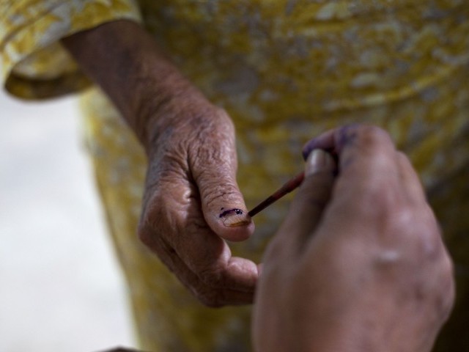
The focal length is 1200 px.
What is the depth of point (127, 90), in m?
0.704
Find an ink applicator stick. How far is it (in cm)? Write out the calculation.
Position in the image: (278, 193)
Edges: (248, 215), (304, 174)
Apparent span = sqrt((304 - 248)^2 + (215 - 174)^2) = 69 px
Actual span ≈ 3.2 cm
Depth = focal length * actual span / apparent span = 1200 * 3.2 / 69 = 55.7 cm
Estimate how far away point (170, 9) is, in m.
0.748
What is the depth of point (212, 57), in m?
0.765
